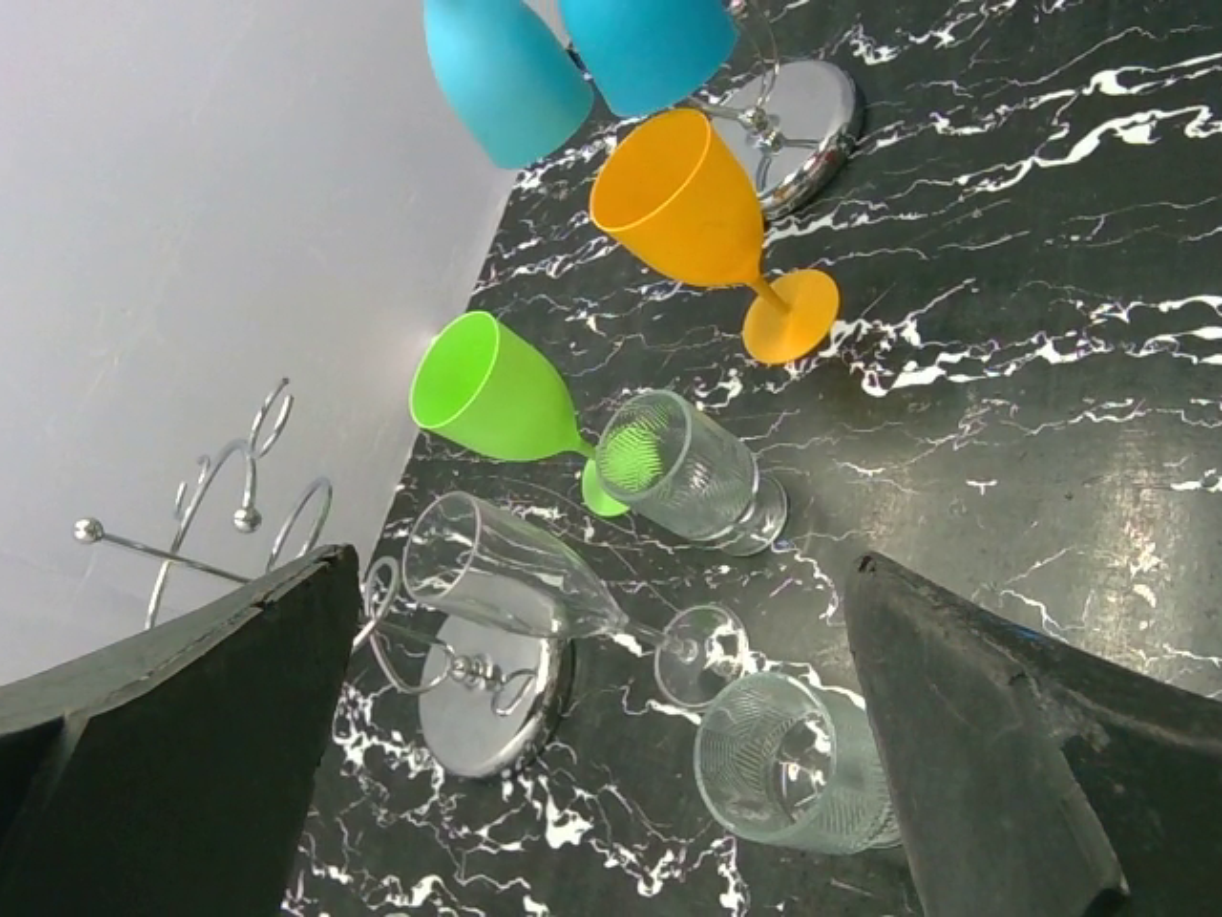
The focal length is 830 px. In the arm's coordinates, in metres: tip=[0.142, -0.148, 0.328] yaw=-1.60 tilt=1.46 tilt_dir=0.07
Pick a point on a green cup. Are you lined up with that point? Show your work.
Green cup: pixel (487, 400)
Spot straight below the gripper: (1052, 799)
Offset right in the picture ≈ -0.223 m
Offset up in the picture ≈ 0.228 m
Picture right, in the arm's axes = (cos(yaw), sin(yaw)) = (cos(-1.60), sin(-1.60)) = (-0.029, -1.000)
Picture up, in the arm's axes = (-sin(yaw), cos(yaw)) = (1.000, -0.029)
Move = offset right * picture right + offset up * picture up = -0.223 * (-0.029, -1.000) + 0.228 * (1.000, -0.029) = (0.234, 0.216) m
Target = tip + move = (0.142, -0.148) + (0.234, 0.216) = (0.376, 0.068) m
Distance to move = sqrt(0.234^2 + 0.216^2) = 0.318 m
Lined up (within 0.02 m)? 0.318 >= 0.02, so no
